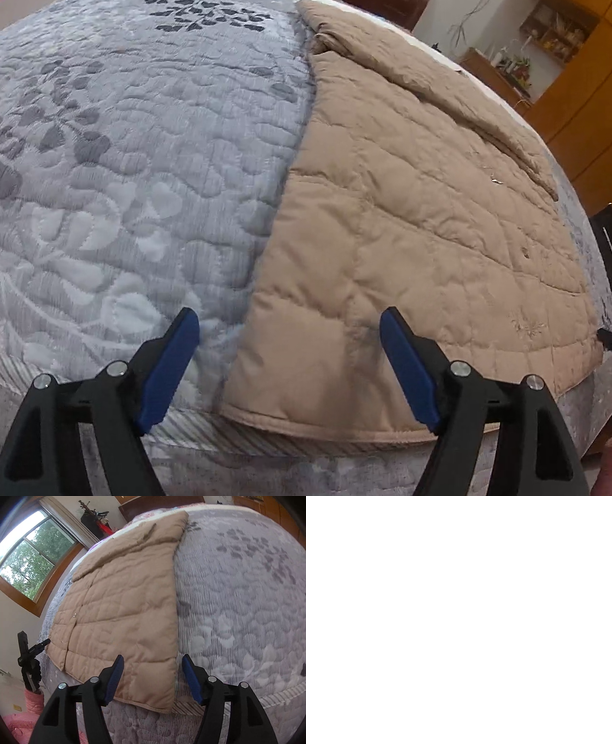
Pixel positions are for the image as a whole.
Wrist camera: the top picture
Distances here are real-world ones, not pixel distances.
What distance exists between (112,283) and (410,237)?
0.15m

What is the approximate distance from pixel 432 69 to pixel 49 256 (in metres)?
0.51

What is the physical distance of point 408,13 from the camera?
6.086 ft

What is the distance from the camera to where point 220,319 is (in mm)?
110

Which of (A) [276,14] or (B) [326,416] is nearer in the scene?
(B) [326,416]

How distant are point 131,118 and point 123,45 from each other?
0.12 meters

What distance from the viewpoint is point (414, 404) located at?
2.94 inches

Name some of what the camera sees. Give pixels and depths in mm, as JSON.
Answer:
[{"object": "grey floral bedspread", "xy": [102, 144], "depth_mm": 118}]

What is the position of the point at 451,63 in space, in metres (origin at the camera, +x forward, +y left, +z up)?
(0.576, -0.400, 0.490)

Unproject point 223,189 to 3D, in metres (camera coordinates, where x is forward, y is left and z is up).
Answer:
(0.133, 0.040, 0.029)

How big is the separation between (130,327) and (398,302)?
4.58 inches

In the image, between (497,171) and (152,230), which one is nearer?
(152,230)

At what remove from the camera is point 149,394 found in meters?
0.06

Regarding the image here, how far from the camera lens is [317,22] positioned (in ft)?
0.82

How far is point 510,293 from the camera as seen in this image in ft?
0.53

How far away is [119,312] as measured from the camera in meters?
0.09

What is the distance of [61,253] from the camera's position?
0.09 meters
